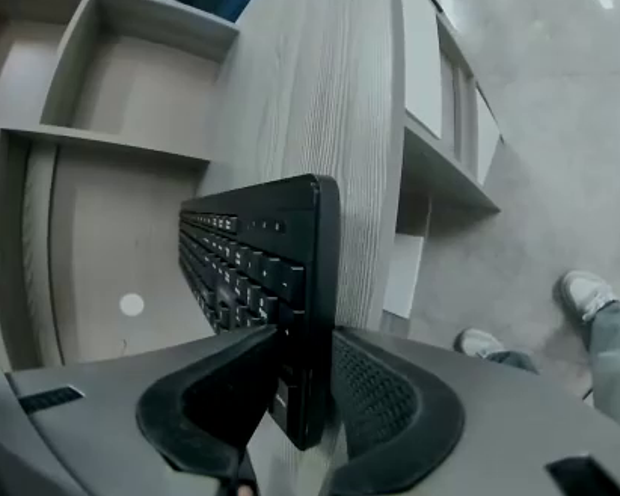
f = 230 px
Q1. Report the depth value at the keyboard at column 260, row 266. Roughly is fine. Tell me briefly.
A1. Approximately 121 millimeters.

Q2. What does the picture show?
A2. A gripper's two jaws are around a black keyboard beside grey wood-grain shelving, with someone's shoes visible on the floor at the right.

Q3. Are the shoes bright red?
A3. No, they're whitish.

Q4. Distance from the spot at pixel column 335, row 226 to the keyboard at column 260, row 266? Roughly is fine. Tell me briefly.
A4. Close to 48 millimeters.

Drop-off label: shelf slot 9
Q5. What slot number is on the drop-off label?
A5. Slot 9

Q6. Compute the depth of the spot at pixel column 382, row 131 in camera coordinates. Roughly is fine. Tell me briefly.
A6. Depth: 94 millimeters.

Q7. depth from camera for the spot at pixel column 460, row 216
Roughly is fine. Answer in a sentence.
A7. It's roughly 662 millimeters from the lens.

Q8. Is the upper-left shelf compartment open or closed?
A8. Open at the front.

